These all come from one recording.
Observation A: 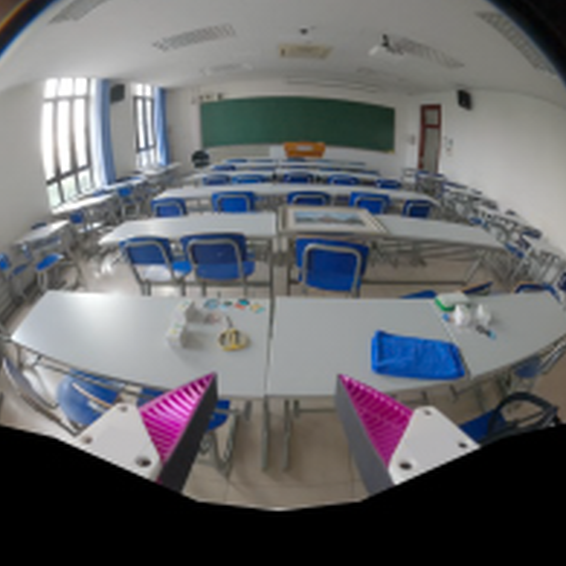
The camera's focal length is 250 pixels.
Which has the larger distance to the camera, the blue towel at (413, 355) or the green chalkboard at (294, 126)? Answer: the green chalkboard
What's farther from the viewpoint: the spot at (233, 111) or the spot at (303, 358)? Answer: the spot at (233, 111)
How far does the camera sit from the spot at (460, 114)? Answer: 351 centimetres
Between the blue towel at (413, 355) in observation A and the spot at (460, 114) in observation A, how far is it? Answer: 602 centimetres
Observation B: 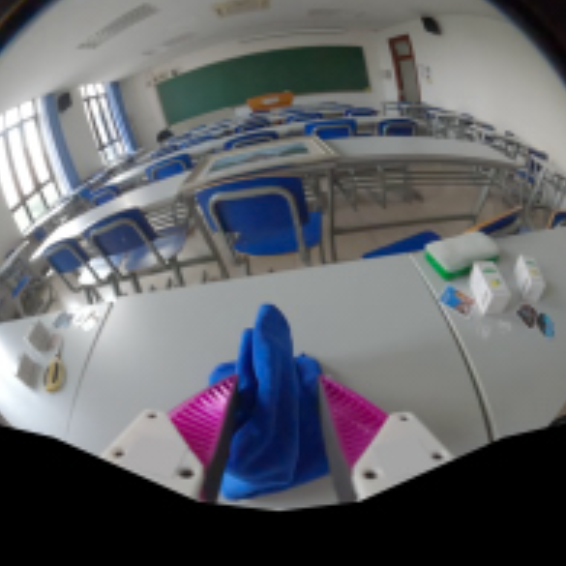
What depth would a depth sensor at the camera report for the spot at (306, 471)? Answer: 19 centimetres
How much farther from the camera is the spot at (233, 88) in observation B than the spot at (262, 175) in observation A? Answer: 200 centimetres
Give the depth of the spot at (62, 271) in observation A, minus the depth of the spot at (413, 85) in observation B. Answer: -129 centimetres
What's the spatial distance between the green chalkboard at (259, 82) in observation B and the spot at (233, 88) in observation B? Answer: 69 centimetres
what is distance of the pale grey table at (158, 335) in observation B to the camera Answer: 38 centimetres
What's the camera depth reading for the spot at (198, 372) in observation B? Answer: 32 centimetres
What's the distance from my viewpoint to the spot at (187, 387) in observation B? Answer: 30 centimetres
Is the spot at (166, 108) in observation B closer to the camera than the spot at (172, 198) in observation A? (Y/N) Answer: N
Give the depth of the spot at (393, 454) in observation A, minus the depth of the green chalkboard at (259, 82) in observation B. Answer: -485 centimetres
